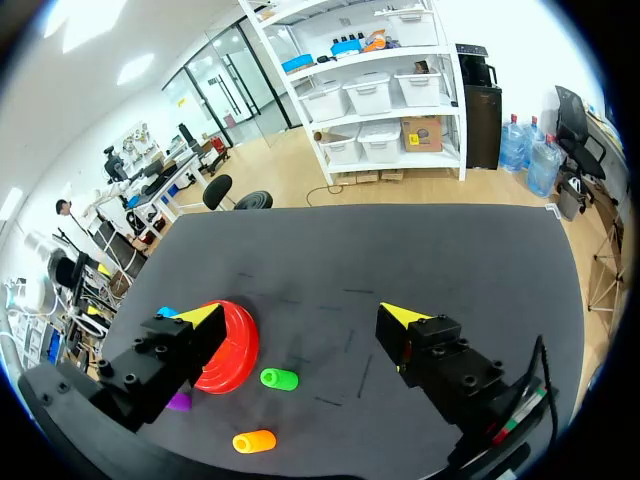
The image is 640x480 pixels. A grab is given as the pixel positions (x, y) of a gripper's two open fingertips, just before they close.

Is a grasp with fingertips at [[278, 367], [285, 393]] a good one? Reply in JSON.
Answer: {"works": true}

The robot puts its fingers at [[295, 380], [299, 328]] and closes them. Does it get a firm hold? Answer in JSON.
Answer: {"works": false, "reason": "finger_hits_object"}

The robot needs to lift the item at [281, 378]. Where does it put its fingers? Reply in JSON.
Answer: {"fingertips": [[280, 396], [286, 363]]}

